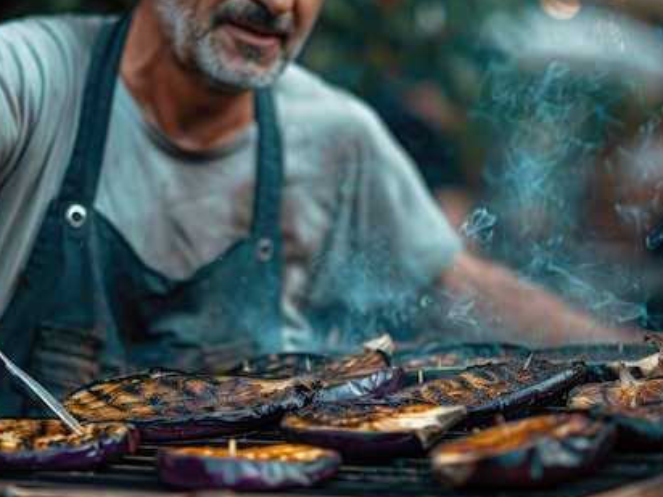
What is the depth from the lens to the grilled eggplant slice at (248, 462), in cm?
200.0
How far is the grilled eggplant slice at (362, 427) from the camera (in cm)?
227.7
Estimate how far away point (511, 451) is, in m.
1.977
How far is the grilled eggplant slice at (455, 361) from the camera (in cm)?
336.5
